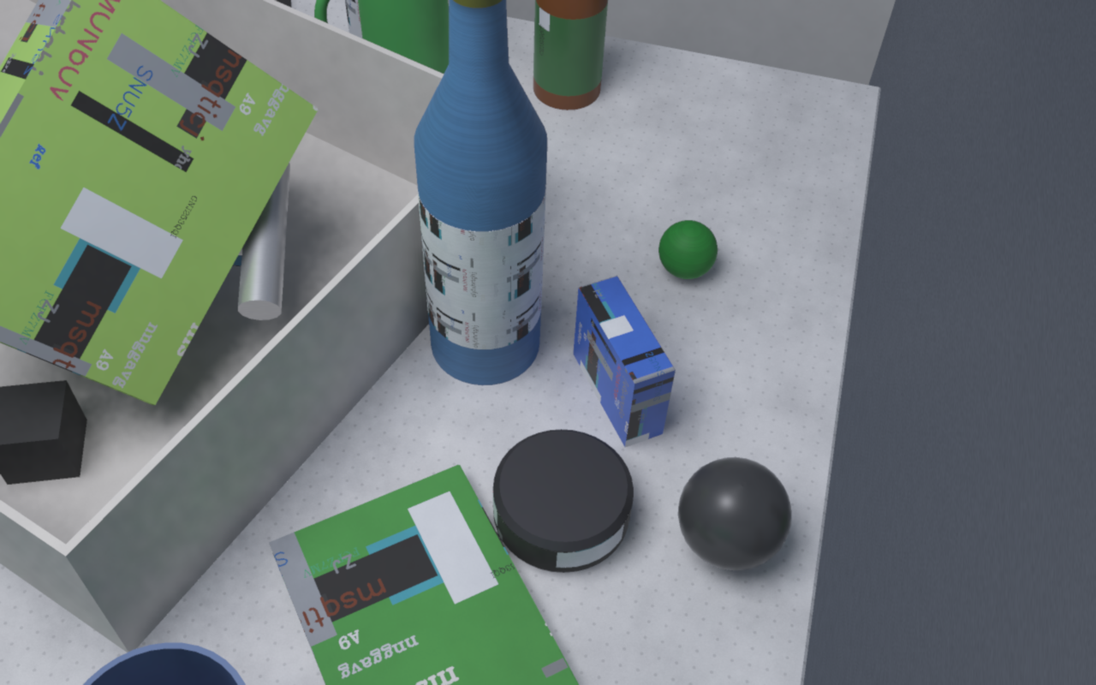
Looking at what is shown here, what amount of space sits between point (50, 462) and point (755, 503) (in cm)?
42.6

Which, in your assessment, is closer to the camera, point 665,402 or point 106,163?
point 106,163

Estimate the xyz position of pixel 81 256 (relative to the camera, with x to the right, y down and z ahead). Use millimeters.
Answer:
(-266, -49, 642)

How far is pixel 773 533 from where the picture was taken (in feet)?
2.100

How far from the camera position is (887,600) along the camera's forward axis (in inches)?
56.66

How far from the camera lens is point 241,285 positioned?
0.702 meters

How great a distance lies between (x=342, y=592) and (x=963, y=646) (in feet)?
3.334

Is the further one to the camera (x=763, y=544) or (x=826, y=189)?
(x=826, y=189)

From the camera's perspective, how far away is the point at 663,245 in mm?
806

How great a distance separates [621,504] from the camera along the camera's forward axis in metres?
0.667

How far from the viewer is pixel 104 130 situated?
63.2 cm

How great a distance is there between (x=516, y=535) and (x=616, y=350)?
0.421 ft

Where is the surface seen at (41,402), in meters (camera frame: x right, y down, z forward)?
(-0.309, 0.036, 0.686)

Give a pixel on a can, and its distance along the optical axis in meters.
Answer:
[562,500], 0.668 meters

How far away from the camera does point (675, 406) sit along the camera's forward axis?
75.5 cm

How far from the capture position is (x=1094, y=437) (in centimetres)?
160.5

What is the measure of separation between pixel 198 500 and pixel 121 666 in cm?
11.2
